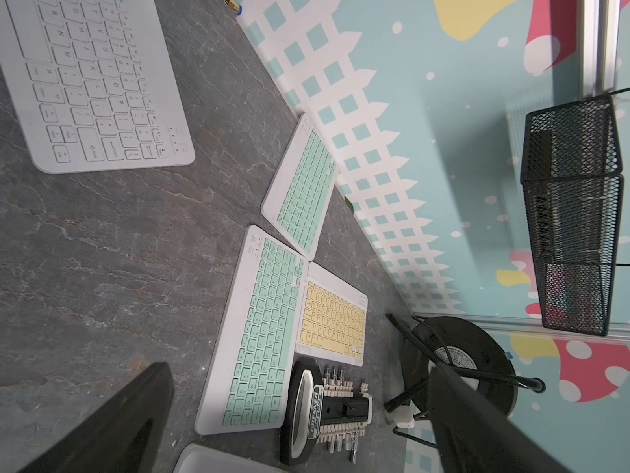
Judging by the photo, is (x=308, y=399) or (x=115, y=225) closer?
(x=115, y=225)

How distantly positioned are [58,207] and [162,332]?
145 mm

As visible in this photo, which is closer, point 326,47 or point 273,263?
point 273,263

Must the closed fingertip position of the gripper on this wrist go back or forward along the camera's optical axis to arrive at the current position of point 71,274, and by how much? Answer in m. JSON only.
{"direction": "forward", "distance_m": 0.118}

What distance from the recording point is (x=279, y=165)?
1.487 ft

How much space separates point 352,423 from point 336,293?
0.775 ft

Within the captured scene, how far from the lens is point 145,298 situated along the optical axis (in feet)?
0.85

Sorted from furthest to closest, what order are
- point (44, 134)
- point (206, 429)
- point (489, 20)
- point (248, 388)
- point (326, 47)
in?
point (326, 47) > point (489, 20) > point (248, 388) > point (206, 429) > point (44, 134)

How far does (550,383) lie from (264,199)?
877 mm

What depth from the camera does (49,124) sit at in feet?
0.69

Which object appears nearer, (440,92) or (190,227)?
(190,227)

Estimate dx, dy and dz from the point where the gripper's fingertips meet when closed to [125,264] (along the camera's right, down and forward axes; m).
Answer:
(-0.181, -0.022, 0.153)

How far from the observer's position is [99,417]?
6.6 centimetres

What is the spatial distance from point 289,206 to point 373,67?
0.26 metres

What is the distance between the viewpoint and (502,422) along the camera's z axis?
7.3cm

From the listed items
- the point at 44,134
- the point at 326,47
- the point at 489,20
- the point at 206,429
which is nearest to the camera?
the point at 44,134

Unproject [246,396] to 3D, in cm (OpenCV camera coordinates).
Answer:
(-9.2, 19.7, 34.6)

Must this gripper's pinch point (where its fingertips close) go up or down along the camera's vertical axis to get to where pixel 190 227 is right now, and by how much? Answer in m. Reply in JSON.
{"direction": "up", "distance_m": 0.059}

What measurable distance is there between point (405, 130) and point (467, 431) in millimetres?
519

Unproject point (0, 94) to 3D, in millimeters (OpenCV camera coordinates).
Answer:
(-248, -105, 189)

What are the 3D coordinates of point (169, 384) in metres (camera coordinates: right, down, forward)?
(-0.055, 0.052, 0.097)

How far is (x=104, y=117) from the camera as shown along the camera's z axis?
0.798 feet

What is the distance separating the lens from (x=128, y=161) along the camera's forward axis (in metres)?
0.26

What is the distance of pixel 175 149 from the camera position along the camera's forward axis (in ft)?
0.98

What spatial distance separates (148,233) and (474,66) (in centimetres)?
50.8

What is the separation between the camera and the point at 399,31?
1.338ft

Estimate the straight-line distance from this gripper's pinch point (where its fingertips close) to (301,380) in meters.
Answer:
0.37
